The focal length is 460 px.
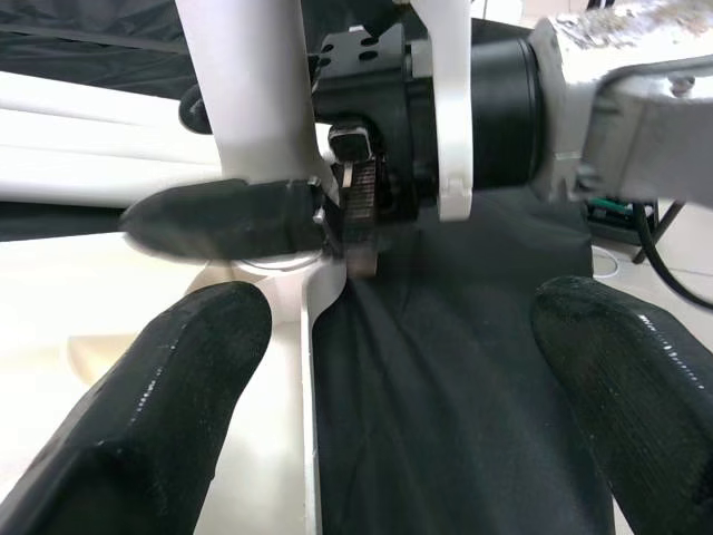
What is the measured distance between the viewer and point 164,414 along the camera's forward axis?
0.061 metres

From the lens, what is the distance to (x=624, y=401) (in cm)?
6.9

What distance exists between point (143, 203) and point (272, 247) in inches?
1.71

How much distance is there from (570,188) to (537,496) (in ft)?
0.367

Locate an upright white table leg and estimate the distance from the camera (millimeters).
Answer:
(240, 89), 126 millimeters

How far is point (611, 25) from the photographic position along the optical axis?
11.7 centimetres

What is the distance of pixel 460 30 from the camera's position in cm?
10.5

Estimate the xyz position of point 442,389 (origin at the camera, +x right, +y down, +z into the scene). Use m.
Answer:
(0.035, 0.052, 0.190)

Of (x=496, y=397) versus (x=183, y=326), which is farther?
(x=496, y=397)

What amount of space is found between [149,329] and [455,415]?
14.2 centimetres

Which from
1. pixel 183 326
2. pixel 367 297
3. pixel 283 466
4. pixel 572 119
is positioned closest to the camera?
pixel 183 326

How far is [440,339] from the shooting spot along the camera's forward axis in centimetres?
20.6

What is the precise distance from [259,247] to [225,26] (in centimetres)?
5.9

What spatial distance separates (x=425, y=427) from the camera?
0.179 metres

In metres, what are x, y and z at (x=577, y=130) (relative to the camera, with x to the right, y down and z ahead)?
(0.058, -0.035, 0.119)

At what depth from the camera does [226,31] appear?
0.119 meters

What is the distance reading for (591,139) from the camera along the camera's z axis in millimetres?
120

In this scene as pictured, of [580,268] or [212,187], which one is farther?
[580,268]
